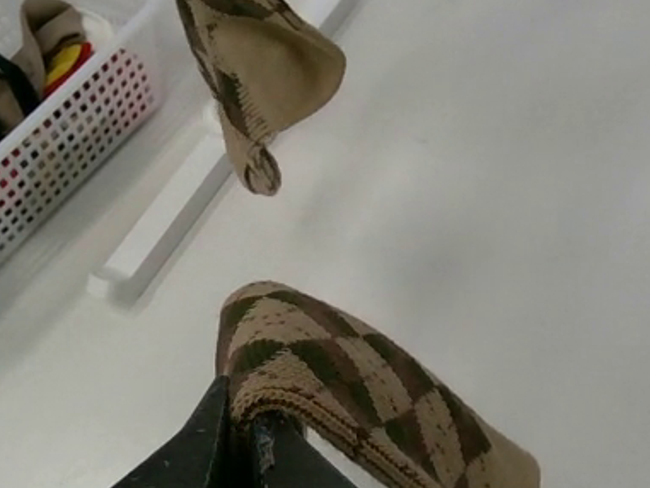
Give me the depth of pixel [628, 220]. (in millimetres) 440
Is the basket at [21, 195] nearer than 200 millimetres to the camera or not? No
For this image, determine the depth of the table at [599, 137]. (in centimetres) 48.4
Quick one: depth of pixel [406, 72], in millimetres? 560
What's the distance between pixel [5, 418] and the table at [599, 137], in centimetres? 45.4
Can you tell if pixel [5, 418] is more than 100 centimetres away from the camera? No
